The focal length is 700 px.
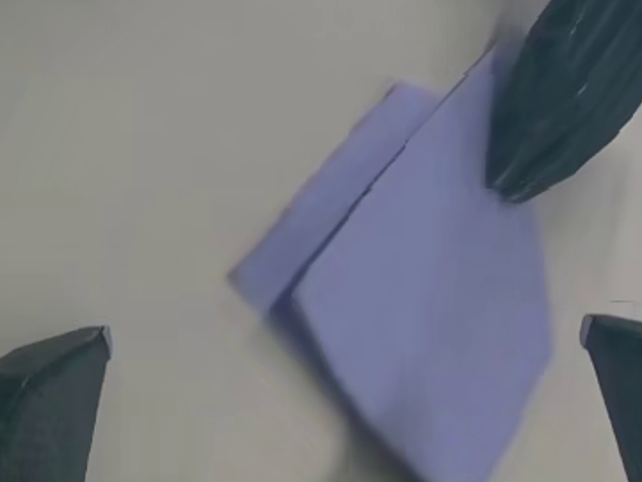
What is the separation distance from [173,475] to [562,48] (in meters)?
0.134

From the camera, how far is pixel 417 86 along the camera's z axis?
0.525ft

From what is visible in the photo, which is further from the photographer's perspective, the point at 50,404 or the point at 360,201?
the point at 360,201

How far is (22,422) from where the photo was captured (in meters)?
0.067

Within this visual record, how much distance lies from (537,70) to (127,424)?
13.1 cm

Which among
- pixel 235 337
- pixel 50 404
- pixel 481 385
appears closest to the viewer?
pixel 50 404

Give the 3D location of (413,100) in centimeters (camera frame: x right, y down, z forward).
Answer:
(2.0, -3.1, 15.8)

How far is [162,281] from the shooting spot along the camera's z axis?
105 mm

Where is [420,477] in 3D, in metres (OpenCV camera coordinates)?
(0.018, 0.044, 0.128)

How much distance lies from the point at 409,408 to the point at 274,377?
0.030 m

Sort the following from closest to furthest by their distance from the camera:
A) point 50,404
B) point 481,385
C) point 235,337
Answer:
point 50,404, point 235,337, point 481,385

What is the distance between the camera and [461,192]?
0.528 feet

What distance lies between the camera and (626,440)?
0.093 metres

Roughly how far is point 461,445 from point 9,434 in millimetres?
95

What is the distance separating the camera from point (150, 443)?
9.6 cm

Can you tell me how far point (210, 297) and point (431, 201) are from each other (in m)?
0.062

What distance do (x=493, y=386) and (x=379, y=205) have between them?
46mm

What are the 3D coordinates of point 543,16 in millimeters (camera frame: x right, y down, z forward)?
(56, -57, 181)

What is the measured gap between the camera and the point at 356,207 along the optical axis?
0.136m

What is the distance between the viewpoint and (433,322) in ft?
0.463

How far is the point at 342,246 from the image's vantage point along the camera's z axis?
0.131m

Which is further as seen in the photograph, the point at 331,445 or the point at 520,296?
the point at 520,296
